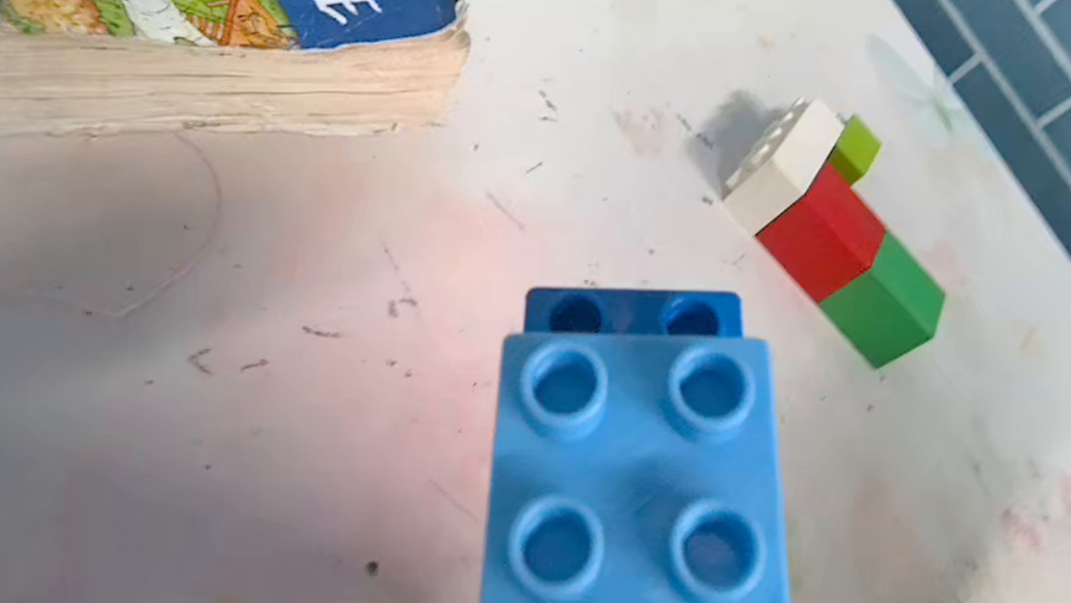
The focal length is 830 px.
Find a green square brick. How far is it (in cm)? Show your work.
Position in the image: (883, 311)
Endpoints: (849, 338), (926, 271)
Apparent span = √((926 − 849)² + (338 − 271)²) = 102 px
Physical span ≈ 4.1 cm
Distance = focal length × physical span ÷ apparent span = 830 × 4.1 ÷ 102 = 33.4 cm
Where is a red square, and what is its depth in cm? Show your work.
Position in the image: (825, 239)
Endpoints: (787, 271), (863, 202)
Apparent span = √((863 − 787)² + (271 − 202)²) = 103 px
Physical span ≈ 4.1 cm
Distance = focal length × physical span ÷ apparent span = 830 × 4.1 ÷ 103 = 33.0 cm
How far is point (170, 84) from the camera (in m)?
0.207
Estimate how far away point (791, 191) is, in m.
0.334
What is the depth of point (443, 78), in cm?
25.5
